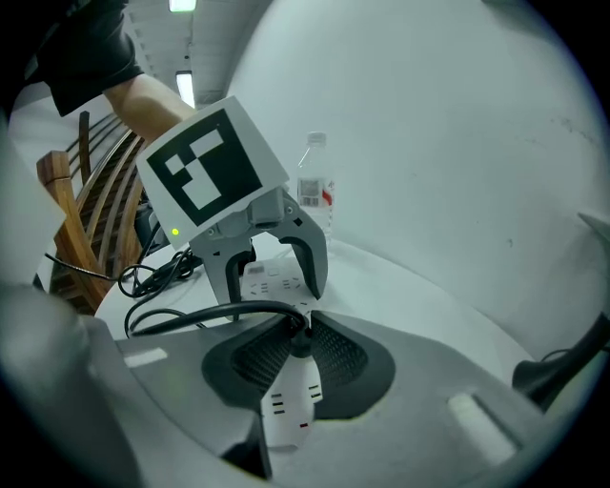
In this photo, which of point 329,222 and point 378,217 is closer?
point 329,222

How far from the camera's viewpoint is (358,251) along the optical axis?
0.32 meters

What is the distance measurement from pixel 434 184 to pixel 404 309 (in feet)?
0.64

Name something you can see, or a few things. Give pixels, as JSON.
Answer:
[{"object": "wooden chair", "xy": [71, 229]}]

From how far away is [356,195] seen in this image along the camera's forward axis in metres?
0.31

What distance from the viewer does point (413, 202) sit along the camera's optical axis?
210 millimetres

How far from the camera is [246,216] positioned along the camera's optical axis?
0.348ft

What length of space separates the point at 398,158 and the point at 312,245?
0.23 metres

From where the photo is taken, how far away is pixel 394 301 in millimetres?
185

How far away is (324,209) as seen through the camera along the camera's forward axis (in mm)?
230

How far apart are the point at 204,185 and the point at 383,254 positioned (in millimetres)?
320

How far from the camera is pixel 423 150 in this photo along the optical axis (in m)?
0.17

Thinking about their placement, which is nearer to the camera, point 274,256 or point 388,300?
point 388,300

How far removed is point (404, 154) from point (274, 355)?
31.6 cm

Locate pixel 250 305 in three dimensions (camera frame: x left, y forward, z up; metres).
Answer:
(0.033, 0.081, -0.038)

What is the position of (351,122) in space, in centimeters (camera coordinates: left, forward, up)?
(-10.1, 25.3, 26.3)

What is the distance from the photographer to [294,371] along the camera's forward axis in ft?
0.31

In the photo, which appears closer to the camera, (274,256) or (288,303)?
(288,303)
